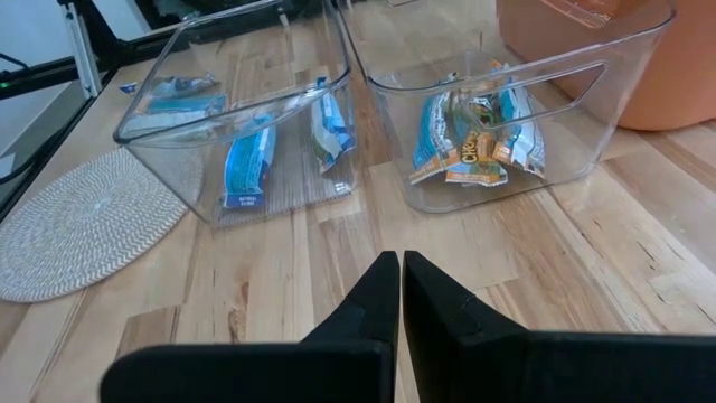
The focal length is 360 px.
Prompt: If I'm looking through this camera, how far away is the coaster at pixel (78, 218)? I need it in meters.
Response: roughly 0.344 meters

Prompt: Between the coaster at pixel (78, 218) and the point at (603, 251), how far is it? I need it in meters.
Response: roughly 0.433 meters

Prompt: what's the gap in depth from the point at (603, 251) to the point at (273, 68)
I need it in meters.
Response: roughly 0.289 meters

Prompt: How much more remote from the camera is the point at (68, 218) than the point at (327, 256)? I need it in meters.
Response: roughly 0.093 meters

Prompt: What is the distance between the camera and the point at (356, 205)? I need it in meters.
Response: roughly 0.284 meters

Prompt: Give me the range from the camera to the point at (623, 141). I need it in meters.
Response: roughly 0.274 meters

